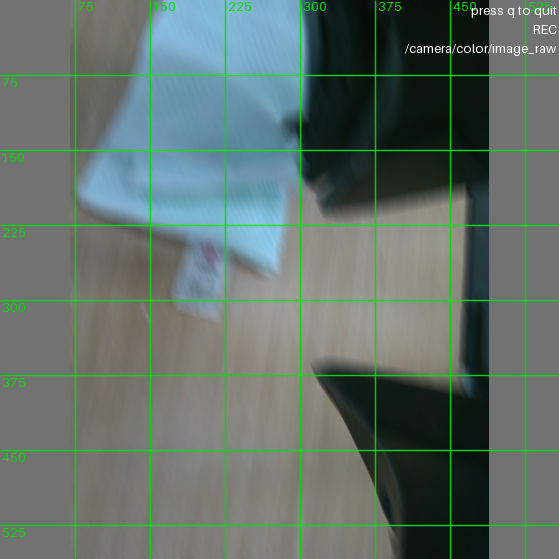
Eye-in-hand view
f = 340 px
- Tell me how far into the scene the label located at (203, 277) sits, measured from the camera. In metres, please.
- 0.229 m
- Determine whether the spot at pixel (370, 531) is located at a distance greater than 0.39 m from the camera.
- no
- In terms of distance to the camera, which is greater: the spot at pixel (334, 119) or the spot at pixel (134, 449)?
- the spot at pixel (134, 449)
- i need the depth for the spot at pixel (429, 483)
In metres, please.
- 0.059 m
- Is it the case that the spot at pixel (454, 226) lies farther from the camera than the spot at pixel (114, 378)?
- yes
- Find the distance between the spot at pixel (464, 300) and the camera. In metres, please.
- 0.349 m
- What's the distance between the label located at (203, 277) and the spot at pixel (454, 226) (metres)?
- 0.267 m
